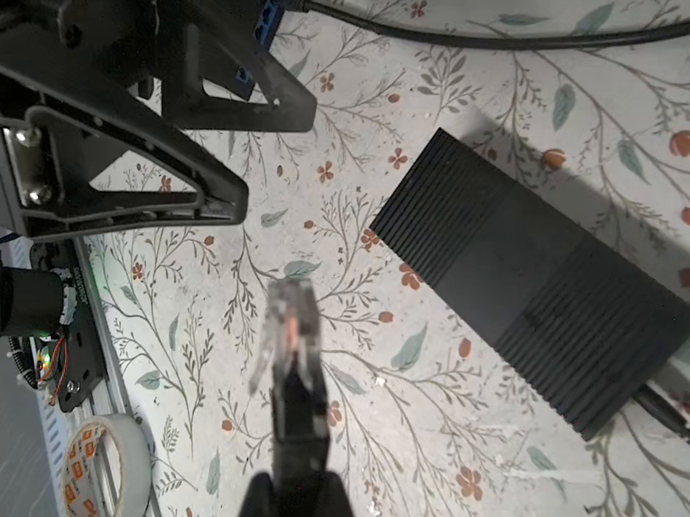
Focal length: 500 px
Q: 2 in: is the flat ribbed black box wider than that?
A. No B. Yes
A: B
